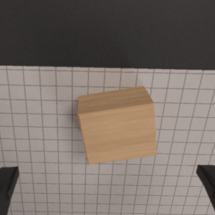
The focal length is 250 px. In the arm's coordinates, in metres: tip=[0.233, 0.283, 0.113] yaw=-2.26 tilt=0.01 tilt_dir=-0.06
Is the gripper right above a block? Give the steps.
Block: at (117, 125)
Where the gripper would land: (103, 135)
Offset right in the image ≈ 0.007 m
Offset up in the image ≈ 0.007 m
Image right, in the arm's axes = (cos(yaw), sin(yaw)) = (cos(-2.26), sin(-2.26)) = (-0.636, -0.772)
Image up, in the arm's axes = (-sin(yaw), cos(yaw)) = (0.772, -0.636)
Move = offset right × image right + offset up × image up = 0.007 × (-0.636, -0.772) + 0.007 × (0.772, -0.636) = (0.001, -0.010) m
Target = tip + move = (0.233, 0.283) + (0.001, -0.010) = (0.234, 0.273) m
Length of the move = √(0.001² + (-0.010)²) = 0.010 m
Lined up (within 0.02 m)? 0.010 < 0.02, so yes
